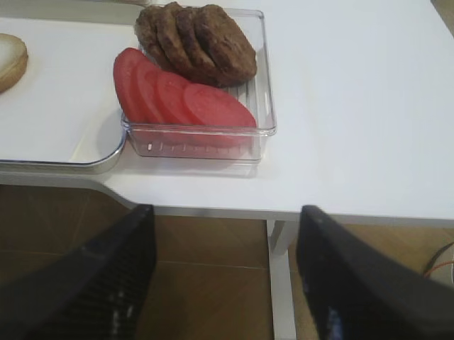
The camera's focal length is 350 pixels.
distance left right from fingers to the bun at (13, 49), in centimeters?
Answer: 23.1 cm to the left
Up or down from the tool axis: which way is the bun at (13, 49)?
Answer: Up
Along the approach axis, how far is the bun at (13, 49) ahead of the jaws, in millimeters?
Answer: About 291 mm
